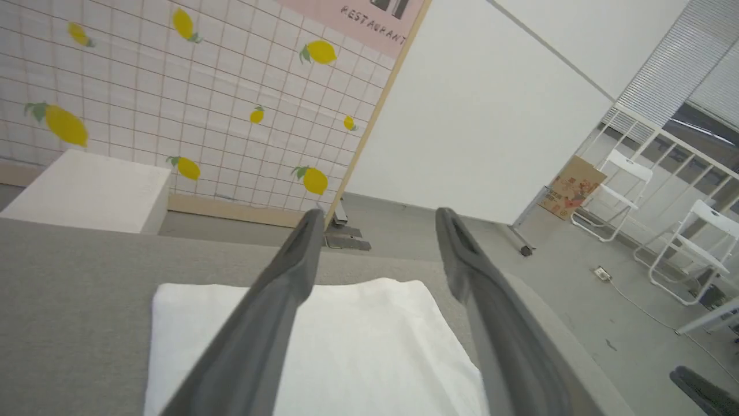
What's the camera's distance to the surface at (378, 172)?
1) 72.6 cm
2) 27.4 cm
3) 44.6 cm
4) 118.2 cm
4
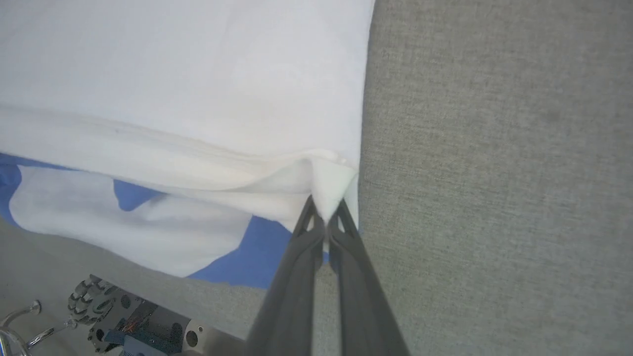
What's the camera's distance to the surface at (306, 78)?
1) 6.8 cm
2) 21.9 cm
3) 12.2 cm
3
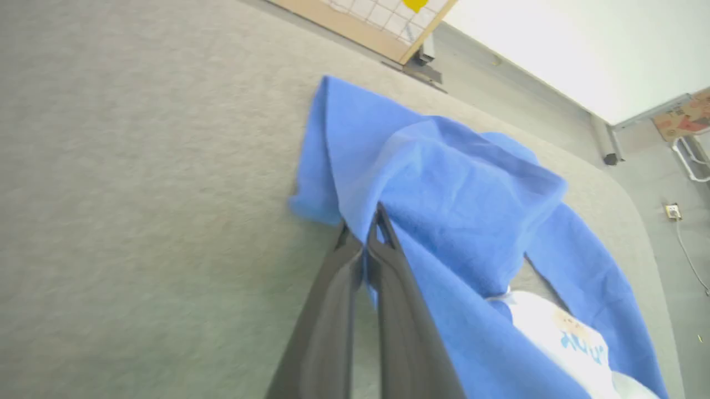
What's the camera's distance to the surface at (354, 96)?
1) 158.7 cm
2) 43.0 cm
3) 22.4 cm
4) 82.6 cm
3
